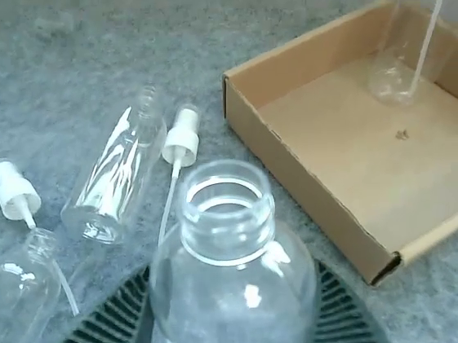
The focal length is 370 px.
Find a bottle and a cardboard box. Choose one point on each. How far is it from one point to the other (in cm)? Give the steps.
Bottle: at (233, 276), depth ~ 9.6 cm
Cardboard box: at (370, 166), depth ~ 24.0 cm
Offset across the image ~ 10.7 cm
Depth offset = 24.0 - 9.6 = 14.4 cm
Total distance = sqrt(offset across the image**2 + depth offset**2) = sqrt(10.7**2 + 14.4**2) = 17.9 cm
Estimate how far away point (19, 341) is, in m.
0.20
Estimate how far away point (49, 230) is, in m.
0.23
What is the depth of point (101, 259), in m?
0.22
